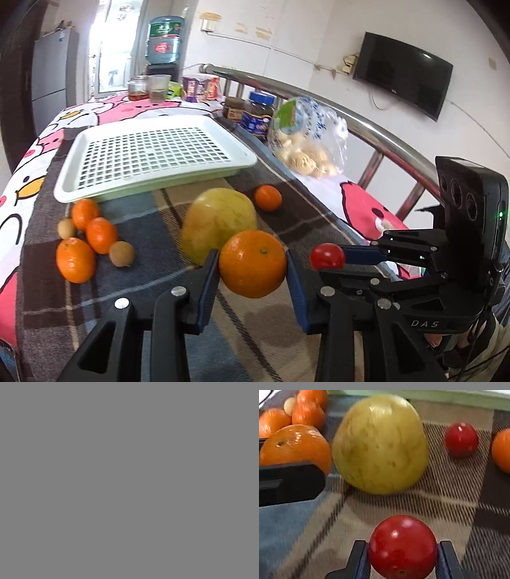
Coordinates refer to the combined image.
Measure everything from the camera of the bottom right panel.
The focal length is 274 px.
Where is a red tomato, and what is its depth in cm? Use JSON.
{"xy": [401, 555], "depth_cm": 10.5}
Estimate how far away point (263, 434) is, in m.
0.274
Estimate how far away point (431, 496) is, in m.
0.211
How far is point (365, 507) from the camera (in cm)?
21.2
